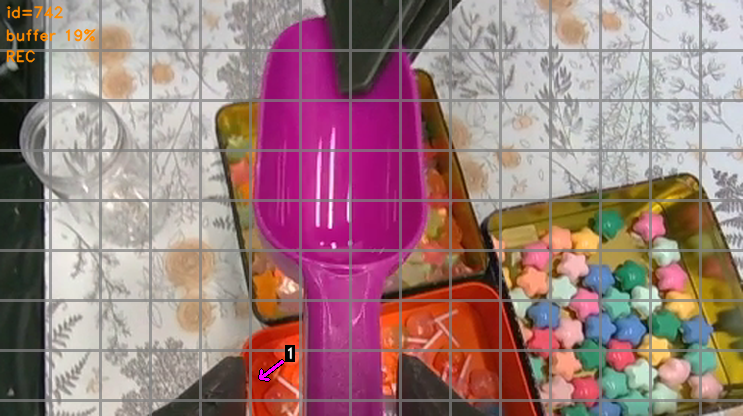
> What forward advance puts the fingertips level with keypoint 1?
Approximately 15.1 cm.
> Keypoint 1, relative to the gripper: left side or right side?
Looks like left.
